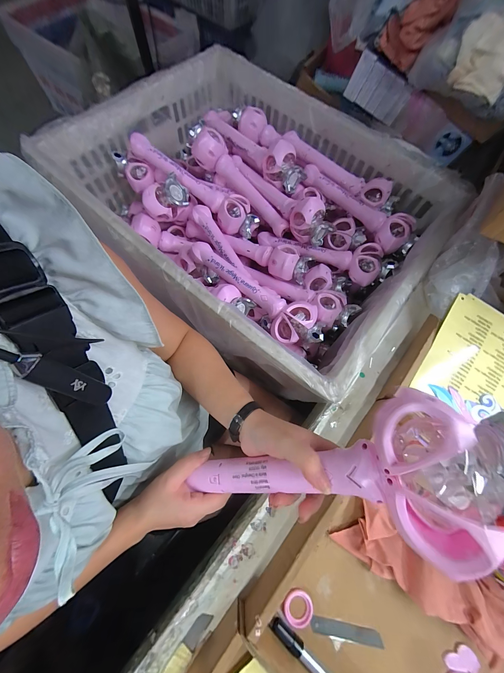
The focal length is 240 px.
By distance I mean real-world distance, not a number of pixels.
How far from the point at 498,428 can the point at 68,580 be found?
0.325m

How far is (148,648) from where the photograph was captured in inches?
11.83

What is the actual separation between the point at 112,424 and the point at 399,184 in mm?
826

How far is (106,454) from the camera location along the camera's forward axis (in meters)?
0.222

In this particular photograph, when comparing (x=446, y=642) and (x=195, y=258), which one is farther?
(x=195, y=258)

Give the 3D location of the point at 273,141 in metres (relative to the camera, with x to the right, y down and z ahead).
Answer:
(0.060, -0.534, 0.653)

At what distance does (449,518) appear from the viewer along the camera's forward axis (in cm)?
16.1

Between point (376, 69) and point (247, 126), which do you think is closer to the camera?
point (376, 69)

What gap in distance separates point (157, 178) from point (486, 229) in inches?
28.06

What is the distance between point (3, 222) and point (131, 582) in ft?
3.547

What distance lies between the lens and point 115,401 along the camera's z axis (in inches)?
9.11

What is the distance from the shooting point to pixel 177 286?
0.434 m

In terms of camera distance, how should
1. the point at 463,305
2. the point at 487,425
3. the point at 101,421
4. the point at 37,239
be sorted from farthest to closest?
the point at 463,305 → the point at 101,421 → the point at 487,425 → the point at 37,239

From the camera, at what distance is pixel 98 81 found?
90.5 centimetres

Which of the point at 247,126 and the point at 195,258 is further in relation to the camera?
the point at 247,126

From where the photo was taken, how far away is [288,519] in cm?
35.0

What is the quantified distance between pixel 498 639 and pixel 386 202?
791mm

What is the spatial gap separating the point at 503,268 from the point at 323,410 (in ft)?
1.310

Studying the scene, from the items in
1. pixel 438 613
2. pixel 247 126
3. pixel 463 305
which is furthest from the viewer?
pixel 247 126

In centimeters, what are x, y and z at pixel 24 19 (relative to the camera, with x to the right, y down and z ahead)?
(-96.4, -133.8, 100.7)

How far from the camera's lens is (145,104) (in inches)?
22.54

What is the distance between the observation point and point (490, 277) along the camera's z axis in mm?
401

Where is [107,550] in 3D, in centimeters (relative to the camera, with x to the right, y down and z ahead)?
(-17.0, 25.2, 28.0)
